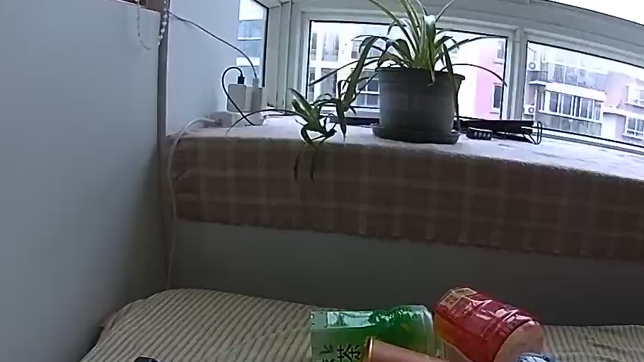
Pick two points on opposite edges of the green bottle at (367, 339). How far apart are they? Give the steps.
Real span ≈ 11.4 cm
Opposite edges: (311, 342), (434, 337)
Apparent span = √((434 - 311)² + (342 - 337)²) = 123 px
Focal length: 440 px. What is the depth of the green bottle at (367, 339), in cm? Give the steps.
Depth = focal length × real span / apparent span = 440 × 11.4 / 123 = 40.8 cm
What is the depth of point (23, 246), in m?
0.36
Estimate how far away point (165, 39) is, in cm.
56.5
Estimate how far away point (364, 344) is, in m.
0.39
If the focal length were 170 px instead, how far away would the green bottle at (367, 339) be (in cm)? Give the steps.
Depth = focal length × real span / apparent span = 170 × 11.4 / 123 = 15.8 cm
